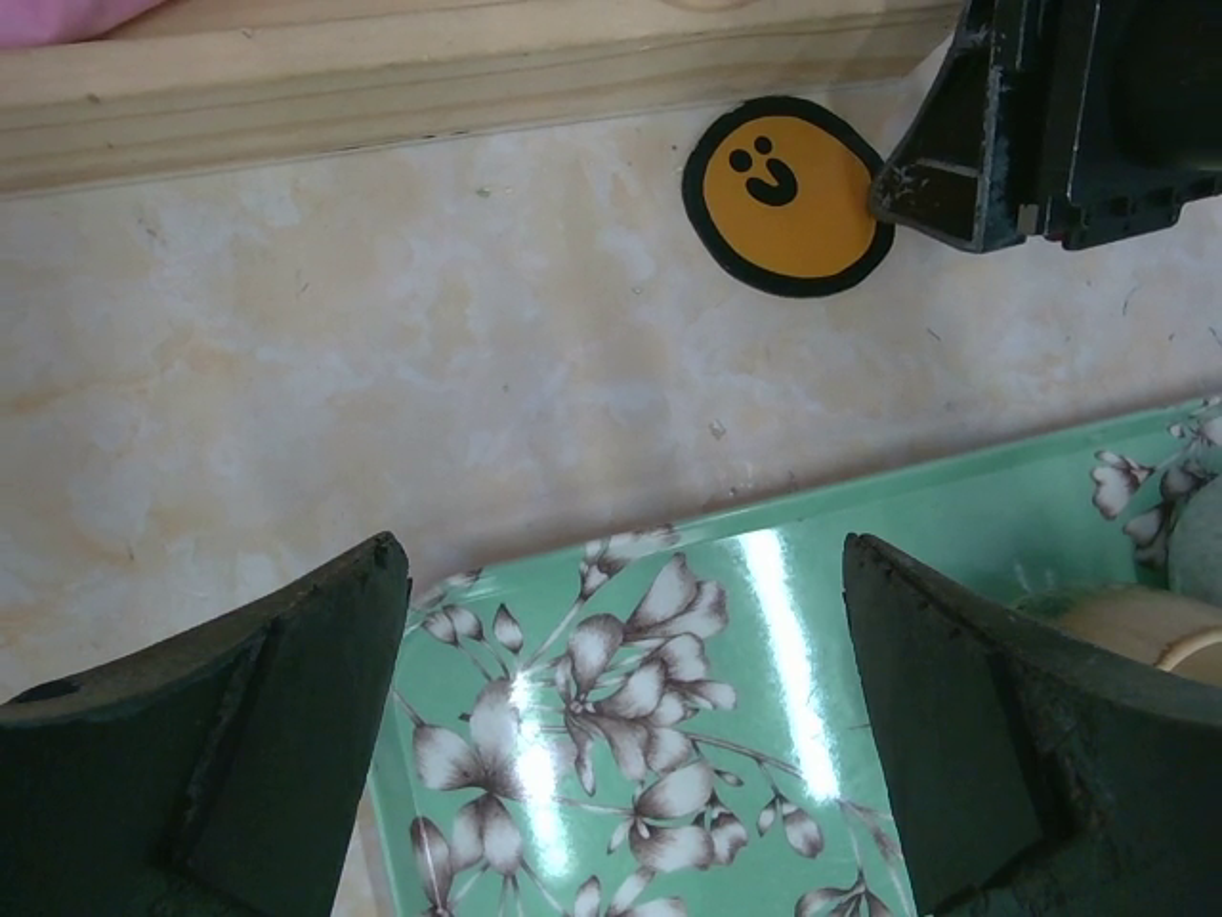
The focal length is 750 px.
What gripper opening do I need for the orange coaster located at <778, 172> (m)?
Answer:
About 0.087 meters.
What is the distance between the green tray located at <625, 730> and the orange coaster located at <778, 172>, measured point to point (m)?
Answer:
About 0.226 meters.
